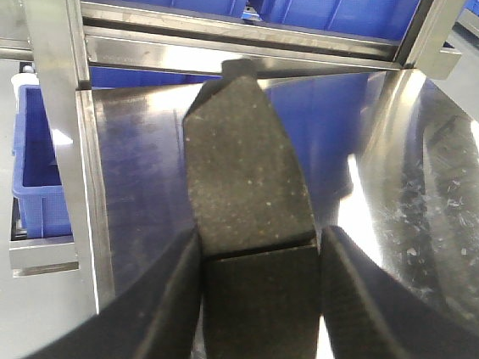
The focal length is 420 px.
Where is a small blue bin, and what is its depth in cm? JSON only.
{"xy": [38, 192], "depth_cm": 79.3}
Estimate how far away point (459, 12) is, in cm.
73.9
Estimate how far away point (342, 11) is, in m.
0.782
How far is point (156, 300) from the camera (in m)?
0.078
